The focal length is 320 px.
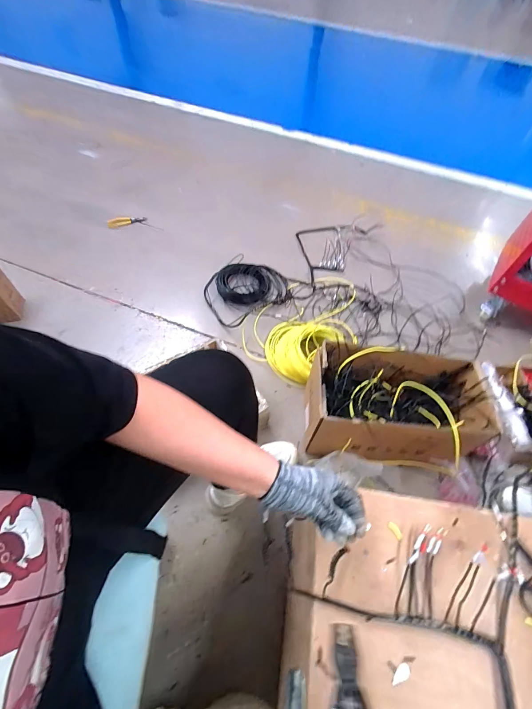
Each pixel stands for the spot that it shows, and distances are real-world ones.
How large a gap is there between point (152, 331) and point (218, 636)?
82.3cm

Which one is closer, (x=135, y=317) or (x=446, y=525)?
(x=446, y=525)

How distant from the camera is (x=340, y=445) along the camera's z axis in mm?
765

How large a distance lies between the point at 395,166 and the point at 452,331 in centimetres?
141.3

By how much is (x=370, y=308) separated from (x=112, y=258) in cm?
109.9

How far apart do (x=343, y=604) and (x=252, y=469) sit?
9.92 inches

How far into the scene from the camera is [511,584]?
0.476m

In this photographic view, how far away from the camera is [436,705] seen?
1.316 feet

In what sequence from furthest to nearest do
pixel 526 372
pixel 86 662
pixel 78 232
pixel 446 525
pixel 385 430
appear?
pixel 78 232
pixel 526 372
pixel 385 430
pixel 446 525
pixel 86 662

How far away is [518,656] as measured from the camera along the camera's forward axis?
43.3 centimetres

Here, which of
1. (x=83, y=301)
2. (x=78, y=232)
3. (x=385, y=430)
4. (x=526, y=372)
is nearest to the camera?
(x=385, y=430)

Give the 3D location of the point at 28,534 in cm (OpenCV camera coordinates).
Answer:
(-16.2, 12.3, 21.6)

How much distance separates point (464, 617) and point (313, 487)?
0.297 m

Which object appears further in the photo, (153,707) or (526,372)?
(526,372)

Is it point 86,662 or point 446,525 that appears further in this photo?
point 446,525

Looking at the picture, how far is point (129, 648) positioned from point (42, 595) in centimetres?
34.3

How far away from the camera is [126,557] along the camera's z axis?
47.8cm

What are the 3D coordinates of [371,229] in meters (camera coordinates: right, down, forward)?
(0.467, -0.553, 1.400)

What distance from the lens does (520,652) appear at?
1.429 feet

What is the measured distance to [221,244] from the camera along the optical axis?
5.901ft

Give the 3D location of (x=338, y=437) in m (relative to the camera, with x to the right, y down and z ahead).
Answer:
(0.170, 0.195, 0.743)

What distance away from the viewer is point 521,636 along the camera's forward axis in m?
0.445

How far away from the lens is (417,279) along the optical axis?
1282mm
